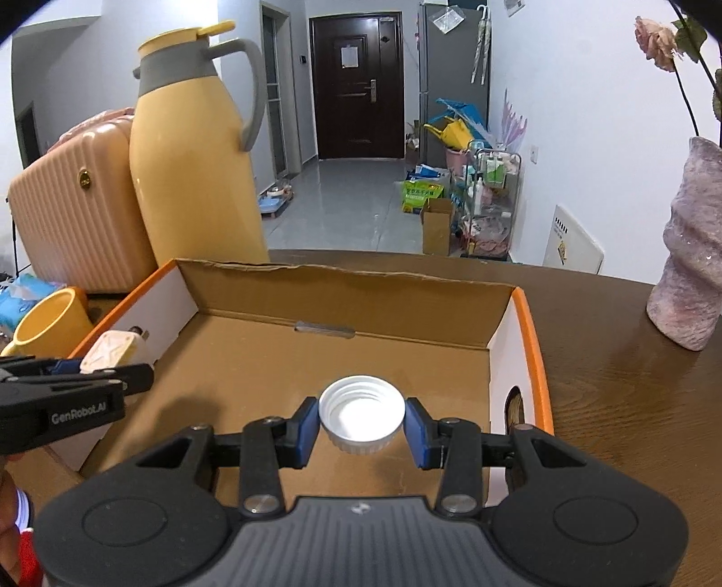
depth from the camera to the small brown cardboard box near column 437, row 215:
1.839 metres
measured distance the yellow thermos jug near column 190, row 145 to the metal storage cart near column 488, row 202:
1.760 metres
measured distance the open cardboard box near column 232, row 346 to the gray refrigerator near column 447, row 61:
2.762 metres
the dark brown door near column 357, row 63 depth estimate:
3.275 metres
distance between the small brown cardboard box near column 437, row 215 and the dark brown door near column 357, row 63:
3.055 metres
